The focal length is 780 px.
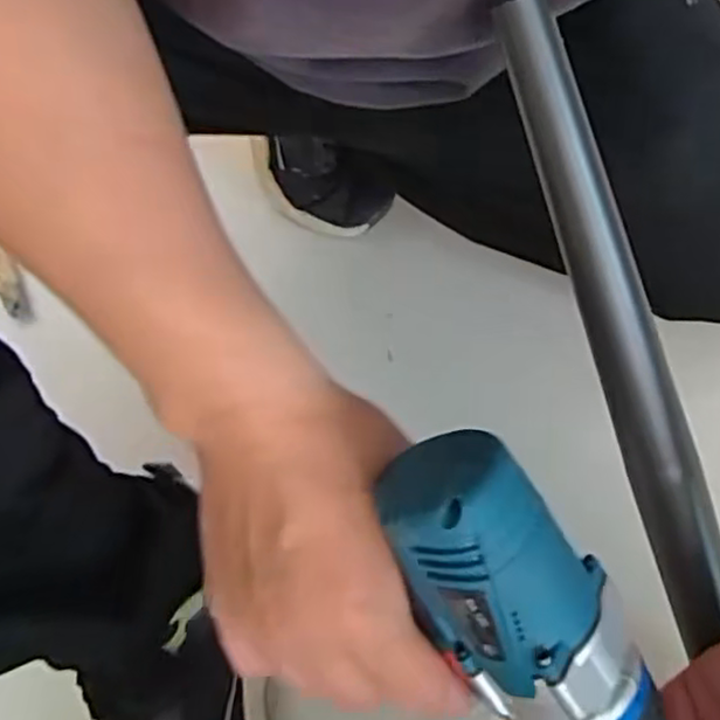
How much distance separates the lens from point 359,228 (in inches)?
27.64

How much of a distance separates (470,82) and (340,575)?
8.89 inches

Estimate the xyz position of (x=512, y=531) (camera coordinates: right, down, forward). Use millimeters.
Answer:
(49, 53, 244)

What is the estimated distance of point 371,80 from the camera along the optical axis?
360 mm

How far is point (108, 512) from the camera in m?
0.45

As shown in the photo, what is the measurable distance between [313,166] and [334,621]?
479mm

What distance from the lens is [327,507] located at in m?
0.28

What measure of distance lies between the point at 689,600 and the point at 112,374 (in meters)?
0.58

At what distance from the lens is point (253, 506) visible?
28.2 cm

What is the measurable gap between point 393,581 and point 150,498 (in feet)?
0.81

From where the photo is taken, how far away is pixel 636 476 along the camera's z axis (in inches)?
13.08

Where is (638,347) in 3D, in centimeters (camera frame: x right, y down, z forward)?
(11.1, -0.5, 29.6)

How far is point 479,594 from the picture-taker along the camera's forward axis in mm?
246

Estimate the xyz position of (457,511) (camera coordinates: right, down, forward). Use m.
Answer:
(0.031, 0.046, 0.238)

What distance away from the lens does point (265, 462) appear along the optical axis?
277mm

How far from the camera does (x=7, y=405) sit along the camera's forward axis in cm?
36.6
